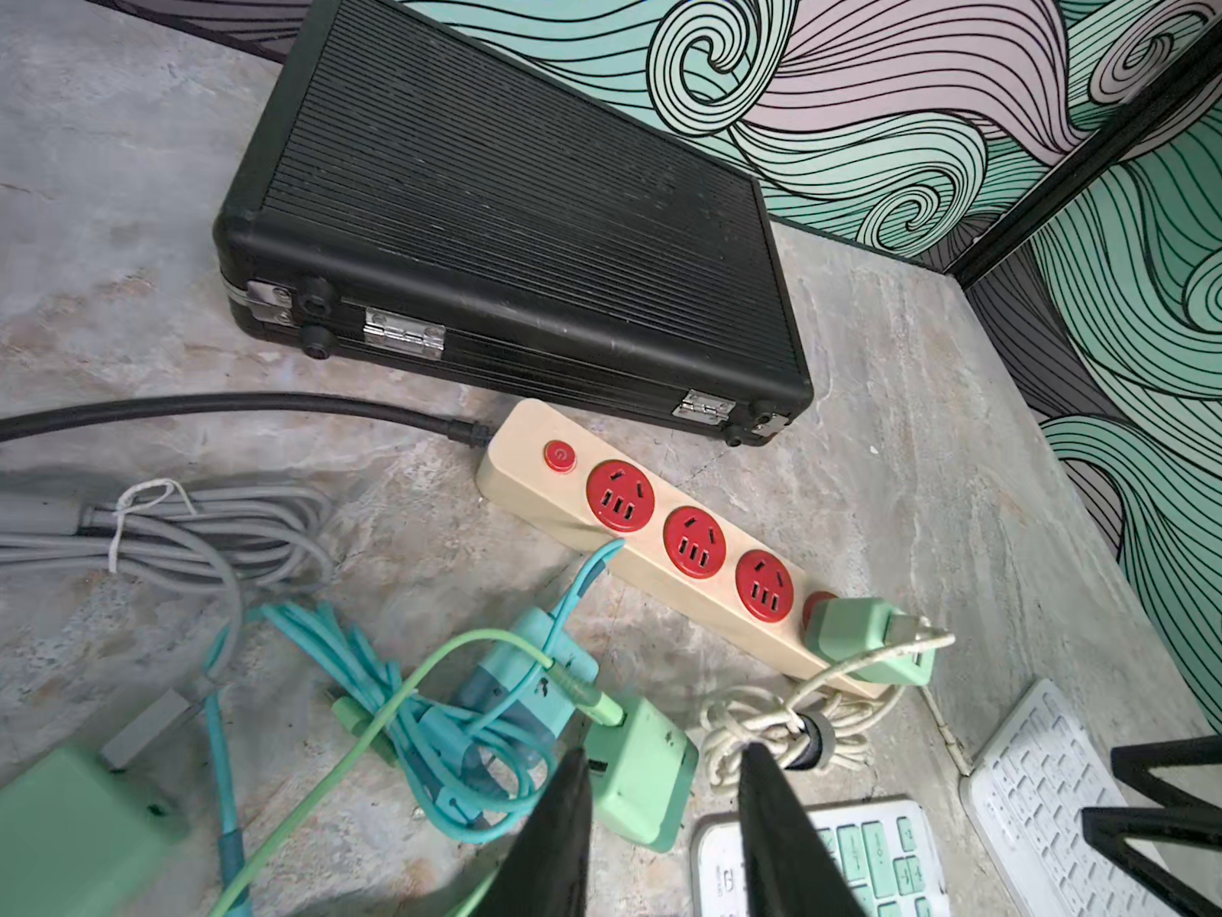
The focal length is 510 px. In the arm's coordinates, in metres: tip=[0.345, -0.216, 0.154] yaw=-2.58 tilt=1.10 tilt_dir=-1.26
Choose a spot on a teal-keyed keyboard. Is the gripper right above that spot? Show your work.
Teal-keyed keyboard: at (877, 838)
Spot straight below the gripper: (508, 795)
Offset right in the picture: about 0.190 m
Offset up in the picture: about -0.017 m
Picture right, in the arm's axes = (cos(yaw), sin(yaw)) = (cos(-2.58), sin(-2.58)) = (-0.846, -0.533)
Picture up, in the arm's axes = (-sin(yaw), cos(yaw)) = (0.533, -0.846)
Move = offset right * picture right + offset up * picture up = 0.190 * (-0.846, -0.533) + (-0.017) * (0.533, -0.846) = (-0.170, -0.087) m
Goal = tip + move = (0.345, -0.216) + (-0.170, -0.087) = (0.175, -0.303) m
Distance to move = sqrt((-0.170)^2 + (-0.087)^2) = 0.191 m
Lined up (within 0.02 m)? 0.191 >= 0.02, so no
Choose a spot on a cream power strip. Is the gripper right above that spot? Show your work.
Cream power strip: at (556, 475)
Spot straight below the gripper: (508, 795)
Offset right in the picture: about -0.003 m
Offset up in the picture: about 0.123 m
Picture right, in the arm's axes = (cos(yaw), sin(yaw)) = (cos(-2.58), sin(-2.58)) = (-0.846, -0.533)
Picture up, in the arm's axes = (-sin(yaw), cos(yaw)) = (0.533, -0.846)
Move = offset right * picture right + offset up * picture up = -0.003 * (-0.846, -0.533) + 0.123 * (0.533, -0.846) = (0.068, -0.102) m
Goal = tip + move = (0.345, -0.216) + (0.068, -0.102) = (0.413, -0.318) m
Distance to move = sqrt(0.068^2 + (-0.102)^2) = 0.123 m
Lined up (within 0.02 m)? 0.123 >= 0.02, so no
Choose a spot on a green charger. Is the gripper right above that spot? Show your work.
Green charger: at (67, 842)
Spot straight below the gripper: (508, 795)
Offset right in the picture: about -0.119 m
Offset up in the picture: about -0.013 m
Picture right, in the arm's axes = (cos(yaw), sin(yaw)) = (cos(-2.58), sin(-2.58)) = (-0.846, -0.533)
Picture up, in the arm's axes = (-sin(yaw), cos(yaw)) = (0.533, -0.846)
Move = offset right * picture right + offset up * picture up = -0.119 * (-0.846, -0.533) + (-0.013) * (0.533, -0.846) = (0.094, 0.074) m
Goal = tip + move = (0.345, -0.216) + (0.094, 0.074) = (0.439, -0.142) m
Distance to move = sqrt(0.094^2 + 0.074^2) = 0.120 m
Lined up (within 0.02 m)? 0.120 >= 0.02, so no
